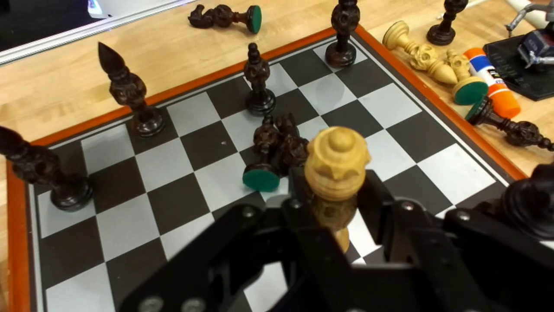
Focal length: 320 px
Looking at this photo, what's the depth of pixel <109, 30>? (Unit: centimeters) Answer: 39.9cm
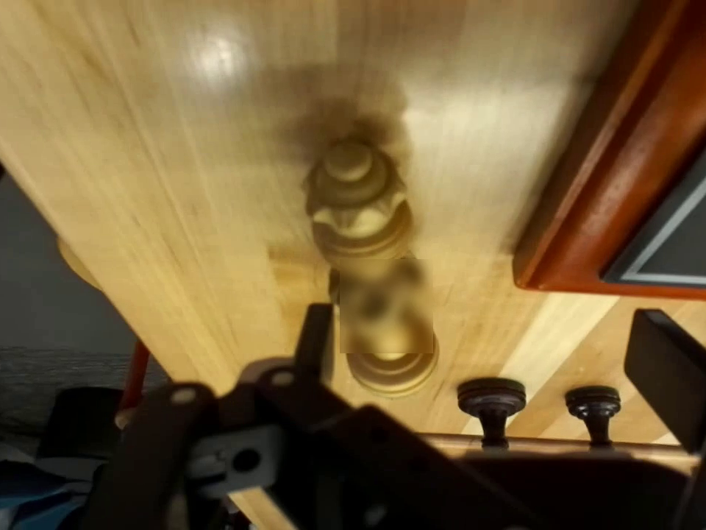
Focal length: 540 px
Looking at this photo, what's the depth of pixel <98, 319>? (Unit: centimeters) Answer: 234.9cm
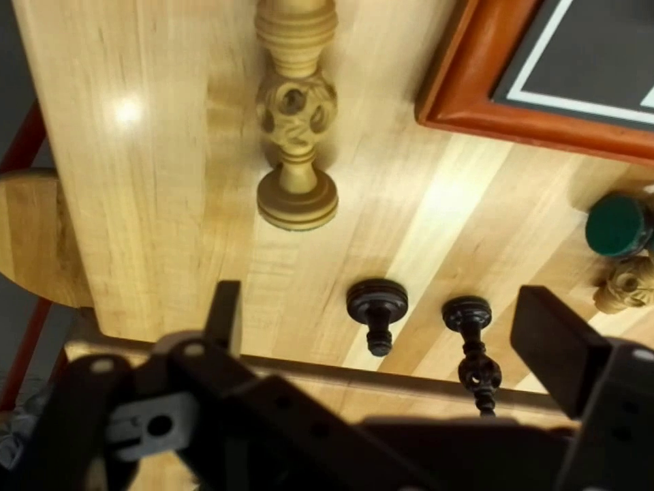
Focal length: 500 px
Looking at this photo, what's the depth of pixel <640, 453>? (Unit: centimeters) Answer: 8.3cm
